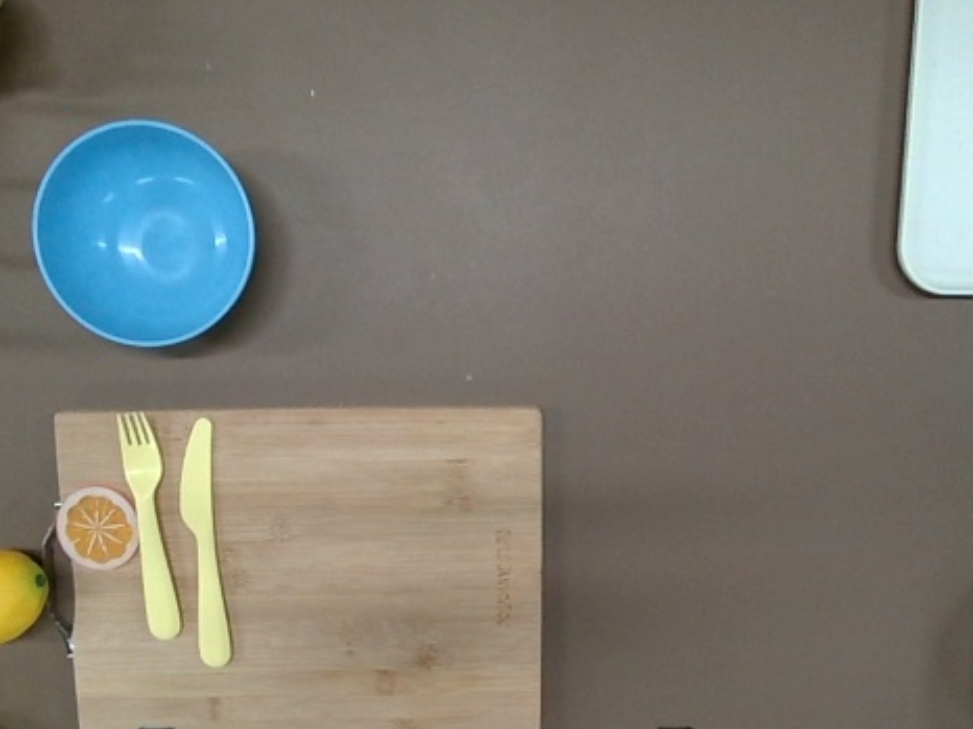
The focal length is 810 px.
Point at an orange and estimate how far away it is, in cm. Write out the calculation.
Location: (95, 525)
Endpoints: (97, 487), (97, 569)
Size in the image = 569 − 487 = 82 px
Physical size ≈ 5.7 cm
Depth = focal length × physical size / size in the image = 810 × 5.7 / 82 = 56.3 cm
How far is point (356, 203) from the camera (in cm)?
54.2
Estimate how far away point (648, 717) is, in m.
0.589
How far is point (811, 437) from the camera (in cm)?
56.5
